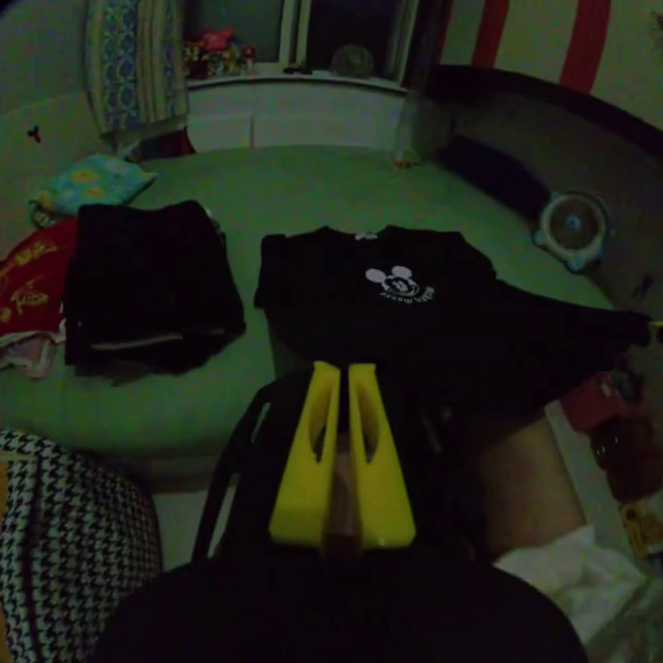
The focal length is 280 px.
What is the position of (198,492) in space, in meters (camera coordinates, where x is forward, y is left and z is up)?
(0.926, 0.551, -0.628)

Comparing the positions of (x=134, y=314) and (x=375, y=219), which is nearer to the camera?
(x=134, y=314)

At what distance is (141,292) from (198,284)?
132 mm

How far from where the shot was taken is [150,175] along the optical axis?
1.372 m

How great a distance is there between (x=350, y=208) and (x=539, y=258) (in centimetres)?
89.2

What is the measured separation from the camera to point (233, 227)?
0.945 meters

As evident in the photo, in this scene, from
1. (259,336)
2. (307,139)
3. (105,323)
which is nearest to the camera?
(105,323)

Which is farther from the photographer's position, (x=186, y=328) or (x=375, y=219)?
(x=375, y=219)

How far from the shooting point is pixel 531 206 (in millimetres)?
1402

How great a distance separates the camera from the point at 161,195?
122.5 cm

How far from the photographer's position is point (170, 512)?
857 millimetres

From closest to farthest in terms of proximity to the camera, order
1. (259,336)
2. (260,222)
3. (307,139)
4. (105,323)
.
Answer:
(105,323)
(259,336)
(260,222)
(307,139)

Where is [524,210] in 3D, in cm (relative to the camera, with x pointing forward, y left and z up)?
(143.2, -118.4, 81.1)

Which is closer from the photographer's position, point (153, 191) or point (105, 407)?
point (105, 407)

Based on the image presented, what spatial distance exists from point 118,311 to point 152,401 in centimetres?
21.8

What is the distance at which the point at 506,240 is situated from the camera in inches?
44.18

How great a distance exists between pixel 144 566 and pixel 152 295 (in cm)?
86.6

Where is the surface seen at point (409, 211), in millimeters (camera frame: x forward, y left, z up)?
(1137, -328, 527)

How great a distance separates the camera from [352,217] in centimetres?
103.9

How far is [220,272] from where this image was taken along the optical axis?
65.5 centimetres

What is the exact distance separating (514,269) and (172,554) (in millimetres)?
1771

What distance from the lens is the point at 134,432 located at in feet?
1.745

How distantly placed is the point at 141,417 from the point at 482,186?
2.161 meters
